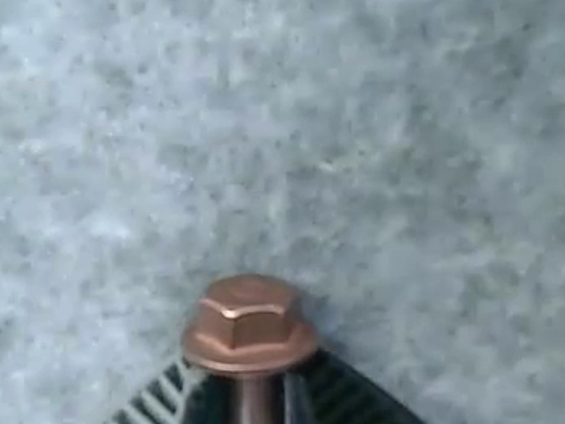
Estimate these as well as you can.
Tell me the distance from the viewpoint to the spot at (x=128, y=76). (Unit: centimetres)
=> about 11.1 centimetres
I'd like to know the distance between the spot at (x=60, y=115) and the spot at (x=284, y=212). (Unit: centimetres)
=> about 3.6 centimetres
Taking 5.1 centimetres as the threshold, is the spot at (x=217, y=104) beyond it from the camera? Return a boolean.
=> true
